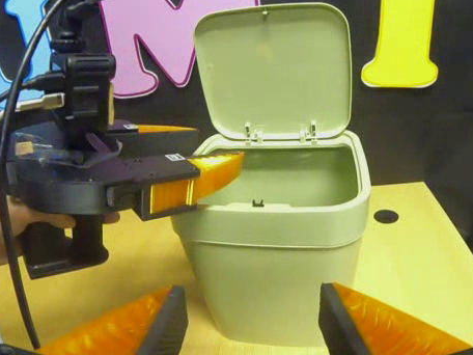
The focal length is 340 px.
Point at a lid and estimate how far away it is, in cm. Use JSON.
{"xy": [273, 47], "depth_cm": 37.9}
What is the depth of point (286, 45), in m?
0.374
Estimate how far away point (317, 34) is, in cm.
35.8
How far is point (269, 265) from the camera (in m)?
0.294
